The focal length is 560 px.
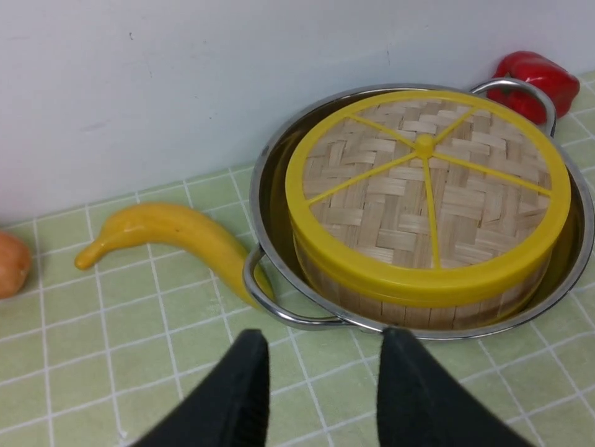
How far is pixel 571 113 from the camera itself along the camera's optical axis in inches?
25.25

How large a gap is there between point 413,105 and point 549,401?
0.264 m

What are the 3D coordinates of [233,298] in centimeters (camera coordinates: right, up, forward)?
(-5.6, -6.6, 48.8)

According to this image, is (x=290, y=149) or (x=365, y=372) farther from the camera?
(x=290, y=149)

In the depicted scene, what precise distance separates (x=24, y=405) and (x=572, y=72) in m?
0.675

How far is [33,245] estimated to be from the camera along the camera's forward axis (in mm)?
534

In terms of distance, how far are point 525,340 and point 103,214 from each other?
1.327 ft

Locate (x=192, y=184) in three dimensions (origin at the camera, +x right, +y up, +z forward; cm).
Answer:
(-10.8, 4.1, 58.0)

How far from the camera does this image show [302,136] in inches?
20.27

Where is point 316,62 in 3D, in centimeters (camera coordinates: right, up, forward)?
(1.8, 15.3, 53.2)

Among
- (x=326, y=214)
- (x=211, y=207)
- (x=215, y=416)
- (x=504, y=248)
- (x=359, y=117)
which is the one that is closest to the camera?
(x=215, y=416)

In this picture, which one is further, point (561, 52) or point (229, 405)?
point (561, 52)

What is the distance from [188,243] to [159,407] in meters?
0.143

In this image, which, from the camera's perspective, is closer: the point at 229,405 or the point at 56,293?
the point at 229,405

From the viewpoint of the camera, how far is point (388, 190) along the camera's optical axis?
422 millimetres

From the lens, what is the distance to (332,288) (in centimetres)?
42.3

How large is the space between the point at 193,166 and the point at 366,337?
253 millimetres

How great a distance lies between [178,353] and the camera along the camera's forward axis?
456 mm

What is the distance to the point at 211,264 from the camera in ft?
1.623

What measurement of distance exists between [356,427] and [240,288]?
14.6 centimetres

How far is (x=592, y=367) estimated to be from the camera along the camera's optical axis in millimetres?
440

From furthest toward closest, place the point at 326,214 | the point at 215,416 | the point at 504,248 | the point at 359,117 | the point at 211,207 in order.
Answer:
the point at 211,207 > the point at 359,117 > the point at 326,214 > the point at 504,248 > the point at 215,416

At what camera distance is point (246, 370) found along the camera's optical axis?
0.310ft
